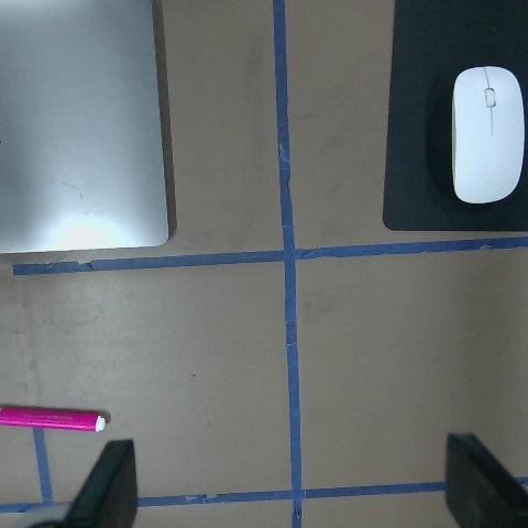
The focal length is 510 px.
The picture puts the mouse seen at <487, 136> at a depth of 17 inches.
Judging from the image, the mouse seen at <487, 136> is about 4 inches long.
